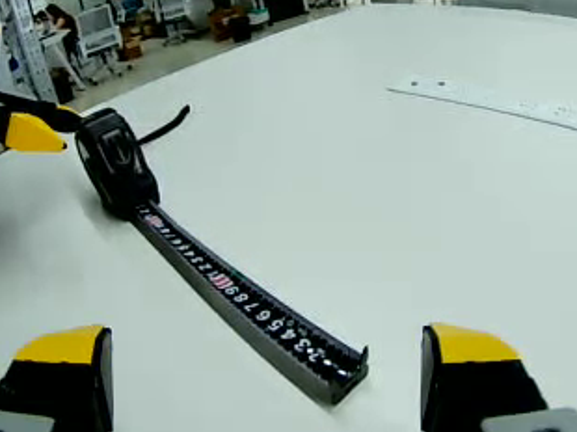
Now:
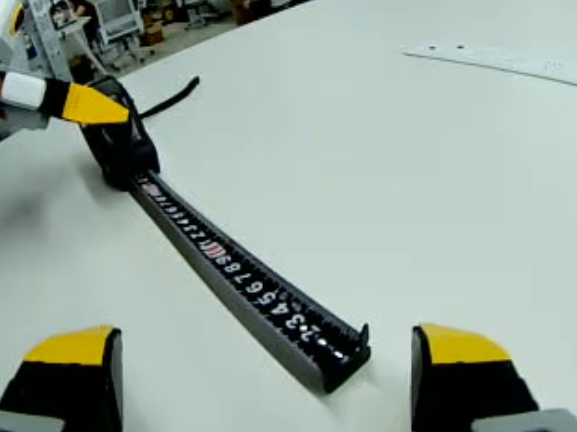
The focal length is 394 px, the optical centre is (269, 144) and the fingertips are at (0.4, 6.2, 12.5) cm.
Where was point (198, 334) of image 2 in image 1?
[212, 357]
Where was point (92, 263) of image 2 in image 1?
[96, 287]
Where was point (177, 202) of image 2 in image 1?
[181, 234]
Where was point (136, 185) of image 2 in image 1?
[139, 216]
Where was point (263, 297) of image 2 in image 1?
[272, 324]
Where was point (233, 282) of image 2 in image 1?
[243, 310]
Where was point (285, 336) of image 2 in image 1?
[295, 357]
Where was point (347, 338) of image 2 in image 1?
[349, 358]
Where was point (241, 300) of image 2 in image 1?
[252, 327]
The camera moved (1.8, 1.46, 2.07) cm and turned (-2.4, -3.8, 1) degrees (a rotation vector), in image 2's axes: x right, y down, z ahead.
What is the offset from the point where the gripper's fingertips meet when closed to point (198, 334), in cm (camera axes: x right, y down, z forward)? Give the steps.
Same point in image 1: (212, 357)
Lens distortion: noticeable, but triangulation still works here
Without the rotation = (212, 357) rotated by (2.4, 3.8, -1) degrees = (243, 335)
Parallax in x = 243 − 198 = 45 px
Pixels from centre = 243 − 269 = -26 px
Depth = (focal length × move right − pixels from centre × move ahead) / parallax = (394 × 1.8 − (-26) × 2.07) / 45 = (709.2 − (-53.82)) / 45 = 763.02 / 45 = 17.0 cm
Right of the camera ≈ -3.4 cm
Down from the camera ≈ 9.0 cm
Offset = (right, down, depth) − fingertips = (-3.4, 9.0, 17.0) − (0.4, 6.2, 12.5) = (-3.8, 2.8, 4.5) cm
Between the fingers? no
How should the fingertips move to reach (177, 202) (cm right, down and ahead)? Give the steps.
Same point in image 1: (181, 234)
Lens distortion: small
Without the rotation = (181, 234) rotated by (2.4, 3.8, -1) degrees = (210, 217)
Parallax in x = 210 − 177 = 33 px
Pixels from centre = 210 − 269 = -59 px
Depth = (focal length × move right − pixels from centre × move ahead) / parallax = (394 × 1.8 − (-59) × 2.07) / 33 = (709.2 − (-122.13)) / 33 = 831.33 / 33 = 25.2 cm
Right of the camera ≈ -6.1 cm
Down from the camera ≈ 3.8 cm
Offset = (right, down, depth) − fingertips = (-6.1, 3.8, 25.2) − (0.4, 6.2, 12.5) = (-6.5, -2.4, 12.7) cm
Between the fingers? no
